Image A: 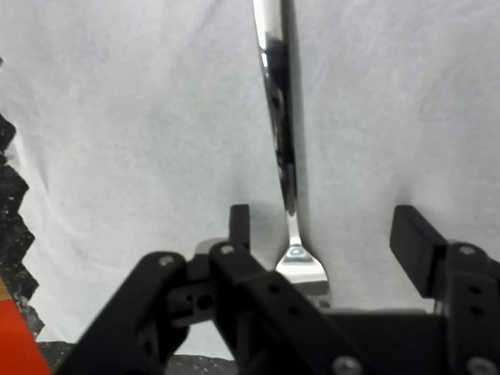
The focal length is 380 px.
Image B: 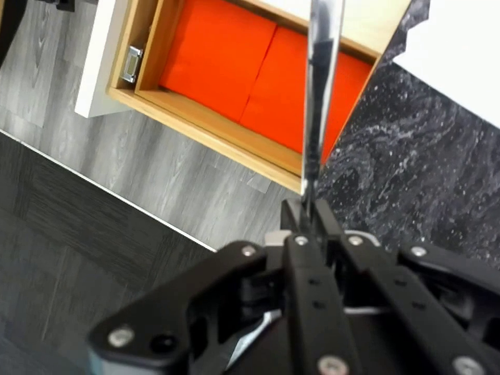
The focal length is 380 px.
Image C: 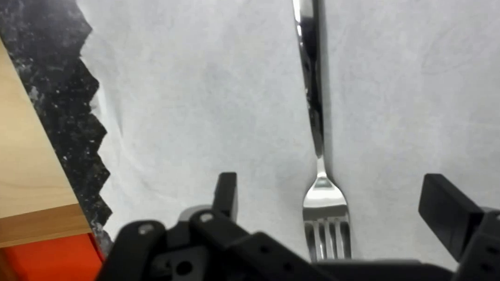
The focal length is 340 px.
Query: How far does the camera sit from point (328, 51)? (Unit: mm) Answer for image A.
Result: 141
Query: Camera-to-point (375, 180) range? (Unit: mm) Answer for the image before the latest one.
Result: 337
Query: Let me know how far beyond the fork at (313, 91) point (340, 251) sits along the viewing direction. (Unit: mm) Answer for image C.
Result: 27
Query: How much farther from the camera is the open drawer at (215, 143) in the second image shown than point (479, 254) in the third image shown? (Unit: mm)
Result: 364
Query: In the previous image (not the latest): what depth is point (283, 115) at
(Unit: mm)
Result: 484
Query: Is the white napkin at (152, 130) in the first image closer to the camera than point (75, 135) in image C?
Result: Yes
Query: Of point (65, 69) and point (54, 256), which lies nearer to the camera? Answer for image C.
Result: point (65, 69)
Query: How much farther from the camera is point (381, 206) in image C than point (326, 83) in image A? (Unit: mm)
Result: 45
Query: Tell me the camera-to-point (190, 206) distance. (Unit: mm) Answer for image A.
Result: 169
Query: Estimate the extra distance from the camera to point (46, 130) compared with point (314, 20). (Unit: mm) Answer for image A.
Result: 22
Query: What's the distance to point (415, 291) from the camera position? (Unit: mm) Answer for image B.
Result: 95
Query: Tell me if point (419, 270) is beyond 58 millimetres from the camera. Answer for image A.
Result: Yes
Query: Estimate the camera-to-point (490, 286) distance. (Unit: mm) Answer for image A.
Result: 96
